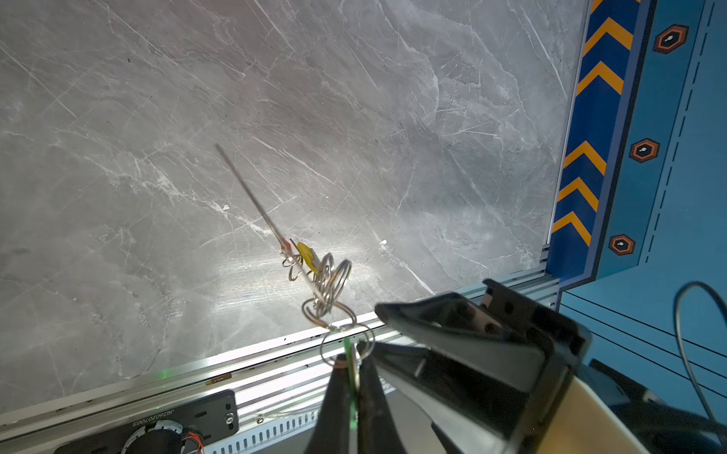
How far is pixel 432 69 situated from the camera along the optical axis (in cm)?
41.2

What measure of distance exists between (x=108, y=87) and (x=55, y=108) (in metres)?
0.048

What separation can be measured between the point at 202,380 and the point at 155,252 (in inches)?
7.52

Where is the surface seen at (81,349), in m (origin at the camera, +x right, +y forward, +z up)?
(-0.318, 0.297, -0.138)

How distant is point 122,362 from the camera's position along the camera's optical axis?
0.316 meters

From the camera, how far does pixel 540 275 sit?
0.698 m

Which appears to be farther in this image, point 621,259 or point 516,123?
point 621,259

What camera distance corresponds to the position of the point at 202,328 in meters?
0.347

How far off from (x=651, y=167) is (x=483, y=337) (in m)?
0.717

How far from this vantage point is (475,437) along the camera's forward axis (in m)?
0.125

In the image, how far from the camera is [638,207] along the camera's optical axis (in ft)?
1.839

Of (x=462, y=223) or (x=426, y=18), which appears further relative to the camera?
(x=462, y=223)

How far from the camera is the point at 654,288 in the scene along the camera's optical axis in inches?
21.64

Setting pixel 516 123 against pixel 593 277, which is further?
pixel 593 277

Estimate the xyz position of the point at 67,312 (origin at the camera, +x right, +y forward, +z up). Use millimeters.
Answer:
(-321, 284, -94)

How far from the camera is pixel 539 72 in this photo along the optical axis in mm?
514

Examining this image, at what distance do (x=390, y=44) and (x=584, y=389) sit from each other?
411 mm
